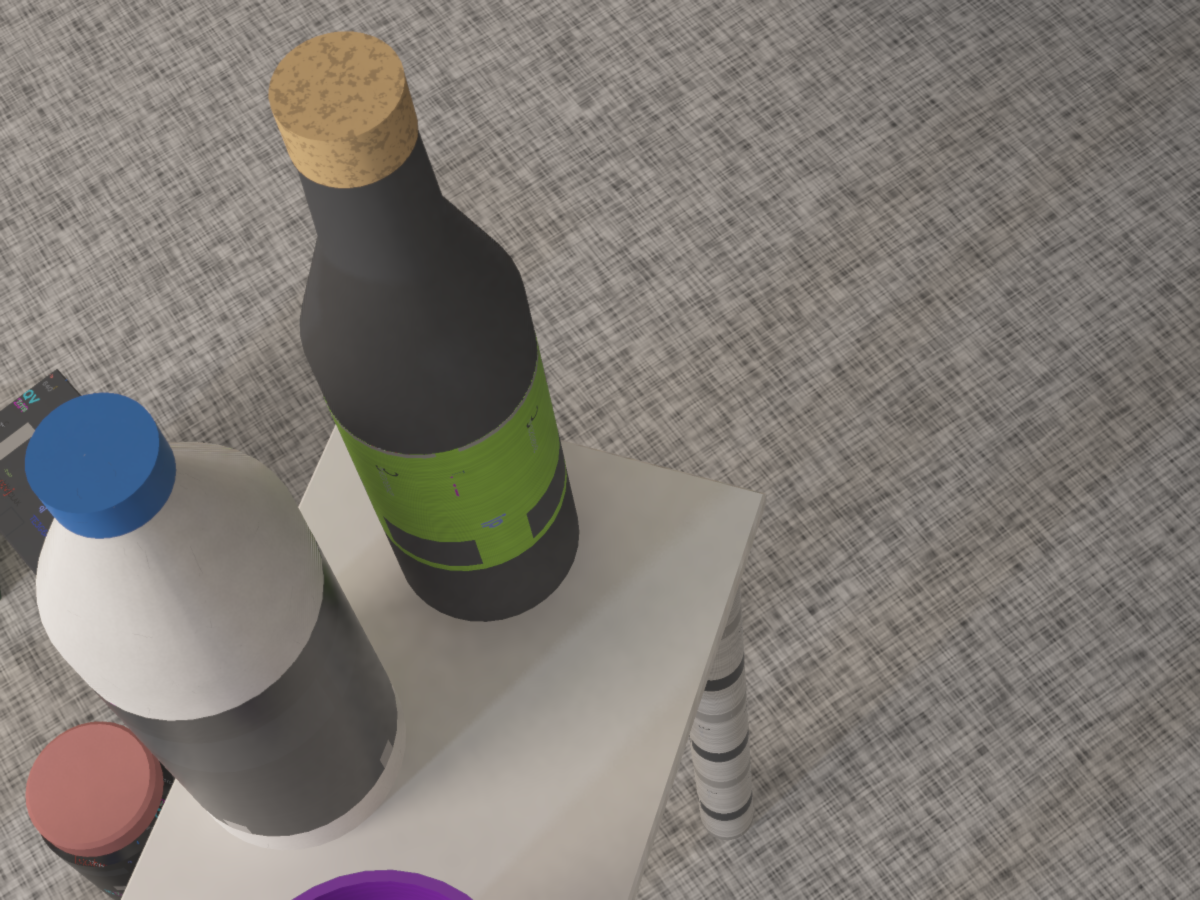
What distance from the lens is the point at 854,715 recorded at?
0.87m

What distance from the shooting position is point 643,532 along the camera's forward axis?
604 millimetres

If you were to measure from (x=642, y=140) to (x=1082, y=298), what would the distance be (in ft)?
0.84

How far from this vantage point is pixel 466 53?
1.08 m

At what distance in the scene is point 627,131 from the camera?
104.5cm

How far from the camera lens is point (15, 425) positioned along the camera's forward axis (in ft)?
2.78

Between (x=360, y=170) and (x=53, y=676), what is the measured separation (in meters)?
0.58

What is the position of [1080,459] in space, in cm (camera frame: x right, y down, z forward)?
(23.8, 0.5, 92.5)

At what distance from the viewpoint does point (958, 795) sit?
852 mm

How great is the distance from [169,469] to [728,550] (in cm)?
23.1

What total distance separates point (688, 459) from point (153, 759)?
1.004 feet

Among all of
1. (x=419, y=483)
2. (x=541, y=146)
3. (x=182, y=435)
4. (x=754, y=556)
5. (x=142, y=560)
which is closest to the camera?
(x=142, y=560)

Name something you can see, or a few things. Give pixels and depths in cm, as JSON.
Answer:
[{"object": "bottle", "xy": [422, 343], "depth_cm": 45.9}]

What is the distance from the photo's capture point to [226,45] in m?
1.10

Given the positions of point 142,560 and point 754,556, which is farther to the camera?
point 754,556

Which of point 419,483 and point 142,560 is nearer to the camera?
point 142,560

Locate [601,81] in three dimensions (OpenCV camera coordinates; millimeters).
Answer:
(1, -210, 1063)

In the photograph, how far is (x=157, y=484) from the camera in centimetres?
41.0
